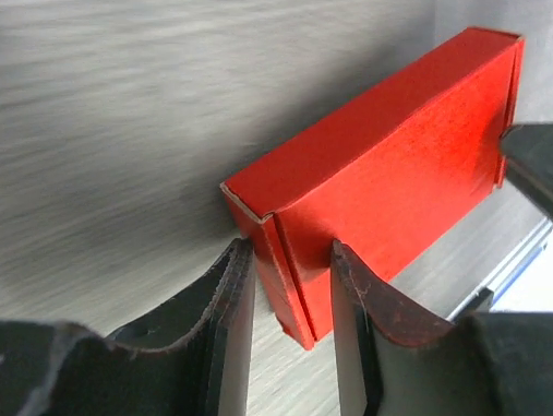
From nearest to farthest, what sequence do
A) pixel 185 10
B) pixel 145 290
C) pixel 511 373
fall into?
pixel 511 373 → pixel 185 10 → pixel 145 290

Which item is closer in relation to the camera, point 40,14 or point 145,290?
point 40,14

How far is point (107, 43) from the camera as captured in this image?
0.103 m

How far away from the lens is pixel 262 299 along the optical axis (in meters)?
0.184

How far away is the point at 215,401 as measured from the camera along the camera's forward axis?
0.227 ft

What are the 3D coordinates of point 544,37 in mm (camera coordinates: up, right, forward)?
(124, 195, 294)

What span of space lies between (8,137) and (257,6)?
0.249 ft

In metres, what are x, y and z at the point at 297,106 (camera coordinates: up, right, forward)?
(0.037, 0.008, 0.154)

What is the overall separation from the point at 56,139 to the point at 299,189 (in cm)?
6.4

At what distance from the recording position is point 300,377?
0.234 m

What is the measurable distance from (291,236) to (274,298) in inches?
1.72

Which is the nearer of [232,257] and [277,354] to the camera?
[232,257]

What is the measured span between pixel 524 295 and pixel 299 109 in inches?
22.81

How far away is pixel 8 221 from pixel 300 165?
78 mm

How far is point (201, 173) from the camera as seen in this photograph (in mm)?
137

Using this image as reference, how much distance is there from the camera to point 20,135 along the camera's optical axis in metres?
0.099

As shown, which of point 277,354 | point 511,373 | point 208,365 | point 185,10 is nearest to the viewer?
point 511,373

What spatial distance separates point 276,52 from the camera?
0.138 m

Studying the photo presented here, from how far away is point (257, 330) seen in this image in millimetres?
191

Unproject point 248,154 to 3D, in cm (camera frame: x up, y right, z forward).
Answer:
(1.8, -1.0, 14.7)

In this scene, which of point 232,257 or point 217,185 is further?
point 217,185

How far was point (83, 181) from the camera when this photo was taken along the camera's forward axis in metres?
0.113

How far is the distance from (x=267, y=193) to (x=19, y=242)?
0.065 metres
